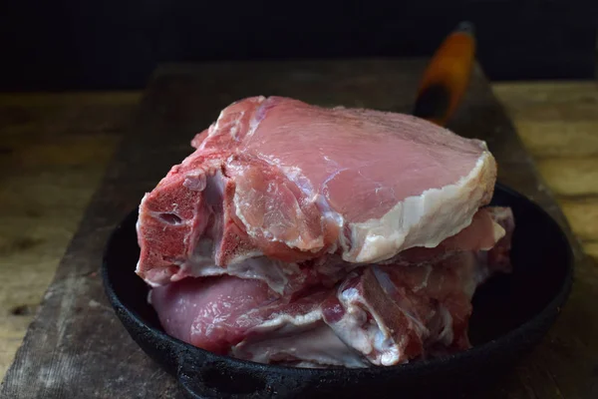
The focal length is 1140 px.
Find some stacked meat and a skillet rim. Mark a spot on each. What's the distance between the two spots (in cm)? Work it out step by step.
Stacked meat: pixel (322, 237), depth ≈ 59.1 cm
Skillet rim: pixel (349, 373), depth ≈ 58.3 cm
Gap across the image ≈ 7.0 cm
Depth gap = 59.1 - 58.3 = 0.8 cm
Total distance = √(gap across the image² + depth gap²) = √(7.0² + 0.8²) = 7.0 cm
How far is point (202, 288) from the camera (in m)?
0.647
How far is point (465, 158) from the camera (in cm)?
63.4
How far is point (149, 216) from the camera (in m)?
0.607
